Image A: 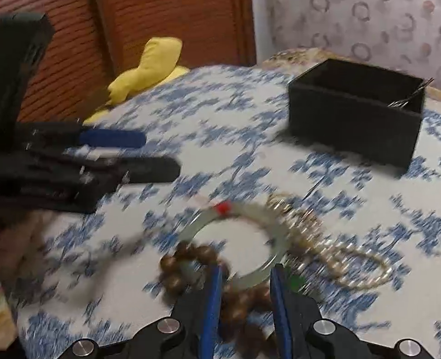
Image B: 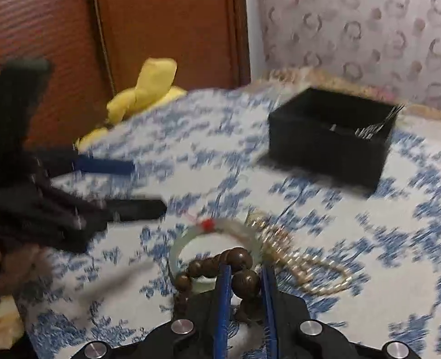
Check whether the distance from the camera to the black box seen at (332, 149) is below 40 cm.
Yes.
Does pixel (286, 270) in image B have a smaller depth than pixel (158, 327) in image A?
No.
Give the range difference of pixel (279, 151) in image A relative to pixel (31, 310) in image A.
Approximately 10.6 cm.
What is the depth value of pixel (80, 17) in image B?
Approximately 74.4 cm.
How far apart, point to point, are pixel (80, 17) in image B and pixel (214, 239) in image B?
Approximately 91.4 cm.
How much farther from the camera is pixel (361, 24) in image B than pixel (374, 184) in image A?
143.2 cm.
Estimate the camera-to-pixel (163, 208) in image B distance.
Approximately 19.5 cm.
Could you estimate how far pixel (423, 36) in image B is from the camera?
Approximately 138.0 cm.
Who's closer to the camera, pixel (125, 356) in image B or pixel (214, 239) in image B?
Pixel (125, 356) in image B.
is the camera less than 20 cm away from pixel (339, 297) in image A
Yes.
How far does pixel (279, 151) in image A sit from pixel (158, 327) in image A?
Approximately 21.6 cm.
